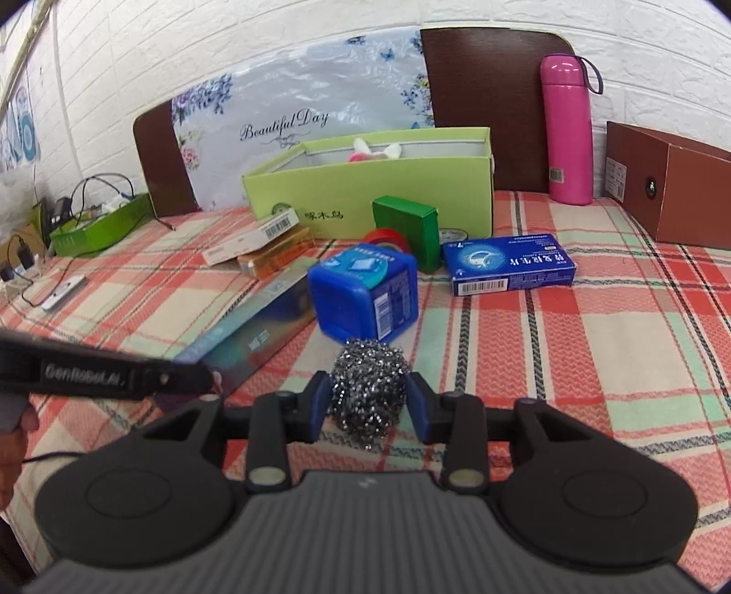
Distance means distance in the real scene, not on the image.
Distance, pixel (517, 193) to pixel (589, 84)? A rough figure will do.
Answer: Estimated: 19 cm.
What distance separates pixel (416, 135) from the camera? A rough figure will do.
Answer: Estimated at 42 cm.
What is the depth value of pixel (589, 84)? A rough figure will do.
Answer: Approximately 29 cm.
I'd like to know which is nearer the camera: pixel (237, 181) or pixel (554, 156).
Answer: Pixel (554, 156) is the nearer one.
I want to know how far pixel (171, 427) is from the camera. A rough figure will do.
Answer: Pixel (171, 427) sits about 7 cm away.
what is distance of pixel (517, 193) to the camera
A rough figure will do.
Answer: It's roughly 42 cm from the lens.
